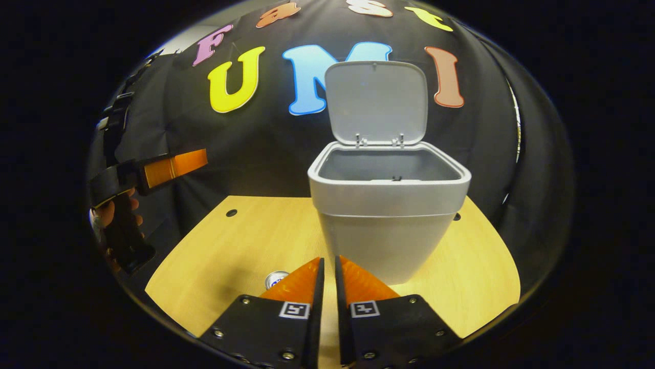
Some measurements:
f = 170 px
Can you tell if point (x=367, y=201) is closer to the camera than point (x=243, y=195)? Yes.
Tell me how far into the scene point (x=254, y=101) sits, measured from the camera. 44.4 cm.
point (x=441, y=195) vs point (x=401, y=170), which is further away Point (x=401, y=170).
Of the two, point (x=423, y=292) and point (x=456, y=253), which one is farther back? Point (x=456, y=253).
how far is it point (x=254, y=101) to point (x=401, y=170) 52.4 cm.
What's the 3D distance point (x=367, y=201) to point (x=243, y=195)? 68.7 cm.
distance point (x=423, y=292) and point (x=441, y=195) 27.9 cm.
